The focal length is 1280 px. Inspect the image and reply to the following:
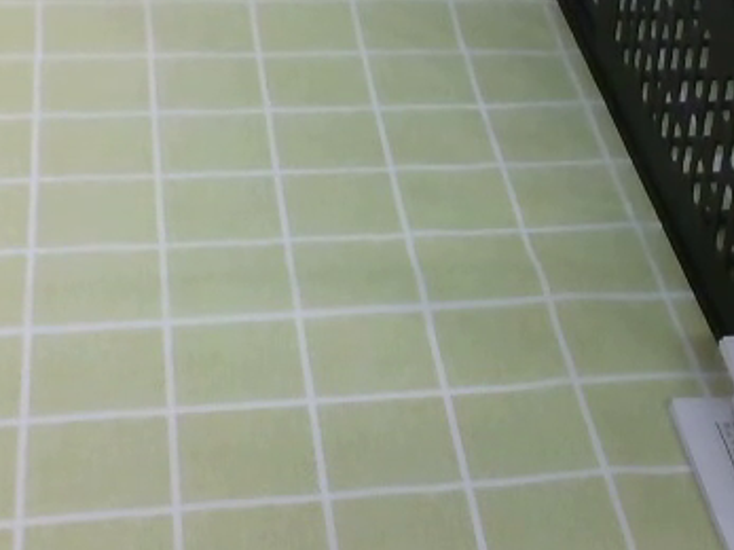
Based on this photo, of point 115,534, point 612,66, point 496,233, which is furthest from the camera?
point 612,66

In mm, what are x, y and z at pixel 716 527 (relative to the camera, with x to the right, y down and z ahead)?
(118, 85, 431)

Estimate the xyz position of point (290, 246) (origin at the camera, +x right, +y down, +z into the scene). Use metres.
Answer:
(-0.030, -0.011, 0.512)

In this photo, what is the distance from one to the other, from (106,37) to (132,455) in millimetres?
240

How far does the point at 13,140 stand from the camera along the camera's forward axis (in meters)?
0.543

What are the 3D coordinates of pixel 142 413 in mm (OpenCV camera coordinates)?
(-77, 48, 448)

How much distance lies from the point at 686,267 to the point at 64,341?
245 mm

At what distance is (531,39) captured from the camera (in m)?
0.629

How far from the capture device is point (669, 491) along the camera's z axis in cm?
44.1

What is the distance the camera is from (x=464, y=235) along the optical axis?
524 millimetres

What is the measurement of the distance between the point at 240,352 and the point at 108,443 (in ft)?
0.196

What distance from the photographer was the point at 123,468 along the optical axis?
431 mm

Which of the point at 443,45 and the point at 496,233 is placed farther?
the point at 443,45

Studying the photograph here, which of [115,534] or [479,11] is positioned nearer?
[115,534]

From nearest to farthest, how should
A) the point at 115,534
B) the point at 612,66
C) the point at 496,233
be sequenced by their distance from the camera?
the point at 115,534 → the point at 496,233 → the point at 612,66

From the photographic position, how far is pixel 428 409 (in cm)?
45.9

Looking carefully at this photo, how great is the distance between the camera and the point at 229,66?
1.941 ft

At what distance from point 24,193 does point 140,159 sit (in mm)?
50

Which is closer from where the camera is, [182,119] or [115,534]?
[115,534]

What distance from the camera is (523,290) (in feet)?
1.653

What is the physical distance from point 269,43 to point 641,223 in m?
0.196

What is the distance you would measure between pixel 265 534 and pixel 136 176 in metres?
0.182

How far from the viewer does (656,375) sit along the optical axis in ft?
1.568
